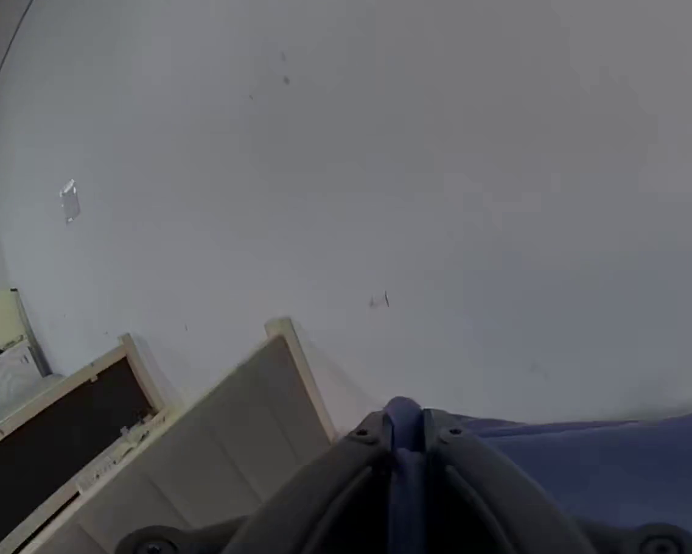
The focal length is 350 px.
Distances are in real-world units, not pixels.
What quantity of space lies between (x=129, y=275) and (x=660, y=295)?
1.651 m

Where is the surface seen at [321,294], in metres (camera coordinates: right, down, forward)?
(-0.060, 0.044, 0.843)

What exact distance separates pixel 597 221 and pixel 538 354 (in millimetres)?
316

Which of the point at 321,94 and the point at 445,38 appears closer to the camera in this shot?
the point at 445,38

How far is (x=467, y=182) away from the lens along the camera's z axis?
0.616 metres

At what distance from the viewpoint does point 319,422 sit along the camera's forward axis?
91.9cm

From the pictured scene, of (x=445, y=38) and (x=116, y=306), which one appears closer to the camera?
(x=445, y=38)

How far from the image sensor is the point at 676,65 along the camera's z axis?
349 mm

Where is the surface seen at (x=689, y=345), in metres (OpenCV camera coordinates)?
(0.748, 0.161, 0.492)

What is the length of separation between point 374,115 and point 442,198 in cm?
21.8

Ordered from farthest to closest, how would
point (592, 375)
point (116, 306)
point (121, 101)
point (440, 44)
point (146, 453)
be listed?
point (116, 306) > point (121, 101) > point (592, 375) > point (440, 44) > point (146, 453)

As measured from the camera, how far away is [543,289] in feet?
2.018

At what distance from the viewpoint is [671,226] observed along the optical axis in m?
0.456

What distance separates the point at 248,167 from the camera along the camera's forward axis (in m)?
0.817

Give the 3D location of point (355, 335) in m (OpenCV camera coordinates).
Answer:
(0.022, 0.144, 0.844)

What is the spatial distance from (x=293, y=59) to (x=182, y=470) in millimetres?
856

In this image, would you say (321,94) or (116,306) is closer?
(321,94)

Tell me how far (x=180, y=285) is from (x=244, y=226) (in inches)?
15.07

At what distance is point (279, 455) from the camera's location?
2.433 ft

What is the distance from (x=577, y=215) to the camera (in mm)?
541

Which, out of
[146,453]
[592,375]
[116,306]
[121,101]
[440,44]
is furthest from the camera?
[116,306]

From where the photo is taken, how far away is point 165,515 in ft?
1.507

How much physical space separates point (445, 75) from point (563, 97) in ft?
0.743
